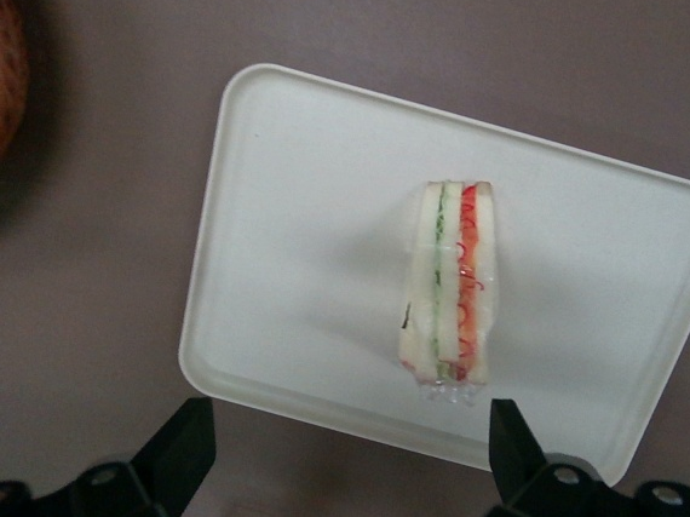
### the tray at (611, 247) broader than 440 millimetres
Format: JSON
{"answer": false}

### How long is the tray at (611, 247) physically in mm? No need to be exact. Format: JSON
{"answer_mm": 382}

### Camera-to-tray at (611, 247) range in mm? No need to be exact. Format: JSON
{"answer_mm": 349}

